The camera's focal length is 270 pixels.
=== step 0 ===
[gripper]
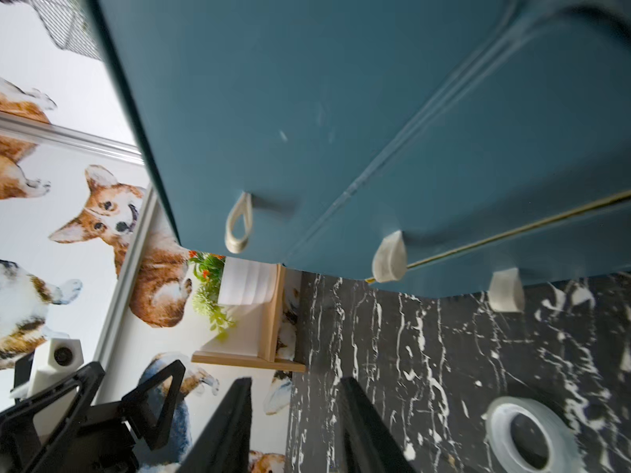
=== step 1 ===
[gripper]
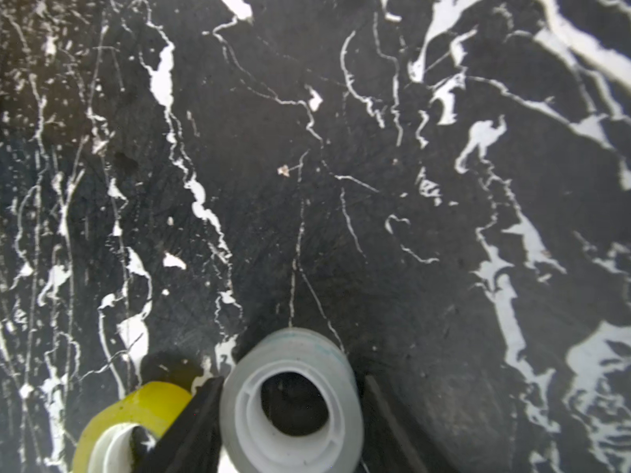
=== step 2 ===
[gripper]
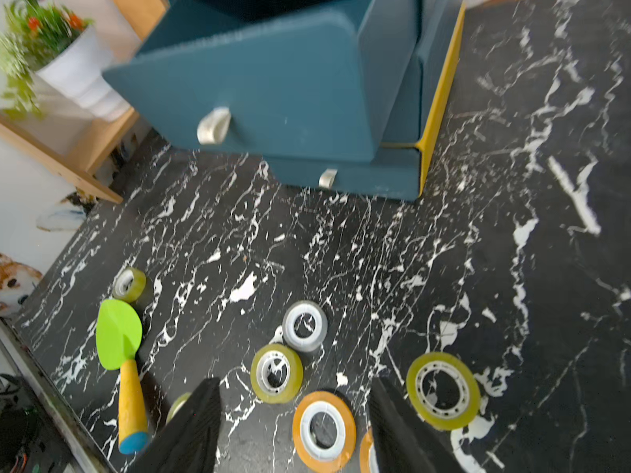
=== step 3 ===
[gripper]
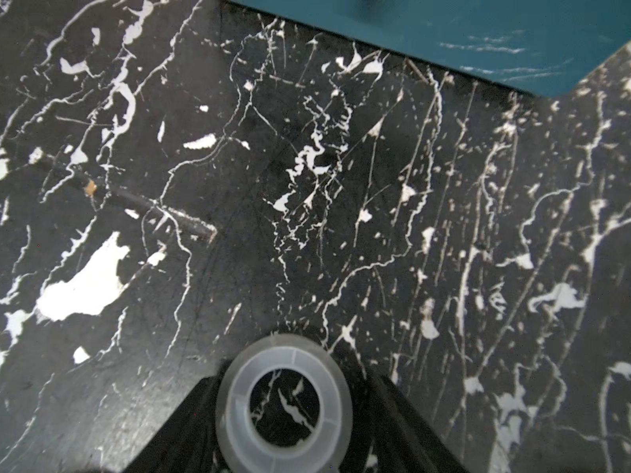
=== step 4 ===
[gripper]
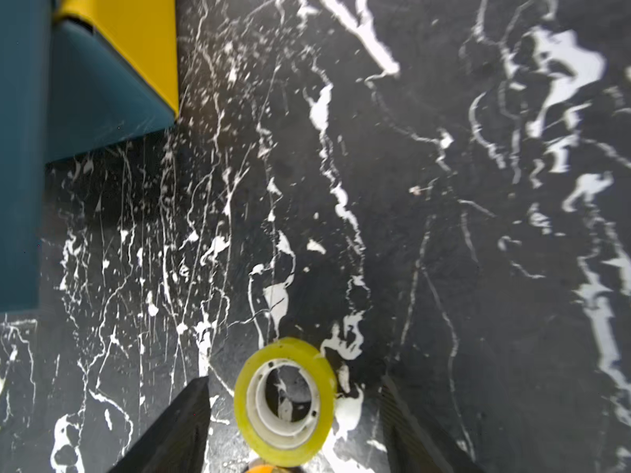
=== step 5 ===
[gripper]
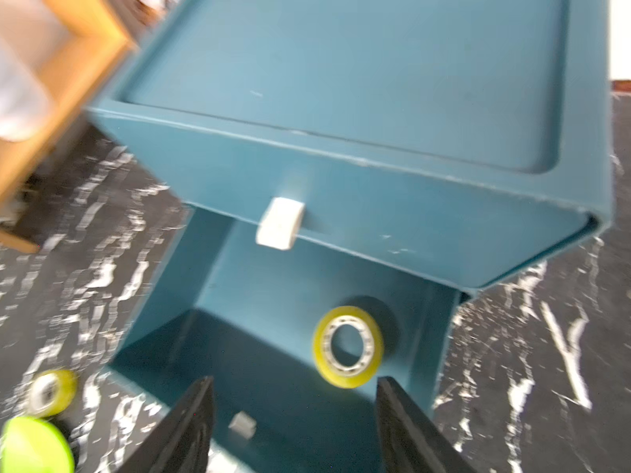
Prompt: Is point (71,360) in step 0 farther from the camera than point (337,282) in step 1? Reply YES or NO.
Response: YES.

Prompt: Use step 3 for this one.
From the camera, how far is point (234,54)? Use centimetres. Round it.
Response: Approximately 13 cm.

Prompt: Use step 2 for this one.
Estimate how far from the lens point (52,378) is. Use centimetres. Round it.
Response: Approximately 36 cm.

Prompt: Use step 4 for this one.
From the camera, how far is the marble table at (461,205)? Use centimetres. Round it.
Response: Approximately 14 cm.

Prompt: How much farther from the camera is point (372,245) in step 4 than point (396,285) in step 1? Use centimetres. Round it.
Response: 4 cm.

